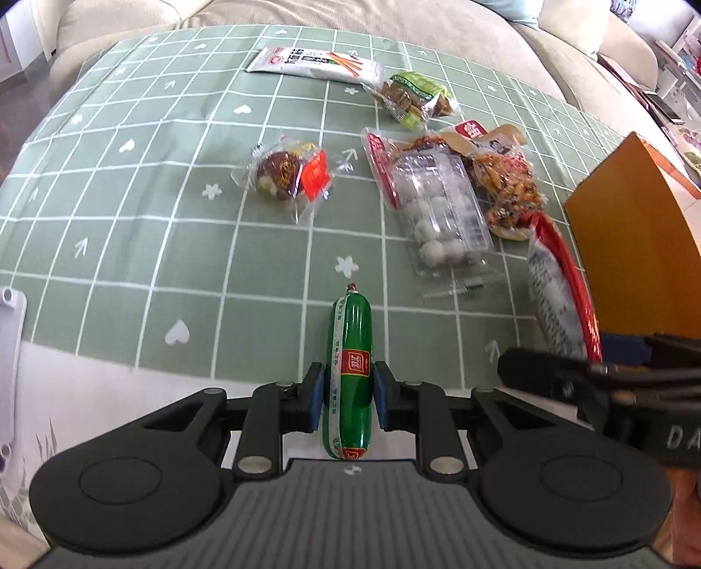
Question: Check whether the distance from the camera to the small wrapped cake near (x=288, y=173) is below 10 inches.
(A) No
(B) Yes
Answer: B

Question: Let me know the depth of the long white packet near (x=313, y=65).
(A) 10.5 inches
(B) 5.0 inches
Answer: A

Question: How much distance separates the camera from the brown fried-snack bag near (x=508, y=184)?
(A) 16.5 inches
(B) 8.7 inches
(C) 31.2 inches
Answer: B

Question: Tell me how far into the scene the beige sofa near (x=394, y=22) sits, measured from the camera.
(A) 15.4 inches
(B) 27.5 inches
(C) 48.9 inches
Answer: A

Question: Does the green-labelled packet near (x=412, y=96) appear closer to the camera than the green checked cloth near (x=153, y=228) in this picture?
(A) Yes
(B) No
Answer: B

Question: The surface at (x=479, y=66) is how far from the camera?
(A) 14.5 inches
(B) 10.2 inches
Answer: A

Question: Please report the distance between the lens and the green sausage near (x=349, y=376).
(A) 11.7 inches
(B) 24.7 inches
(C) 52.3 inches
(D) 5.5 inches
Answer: D

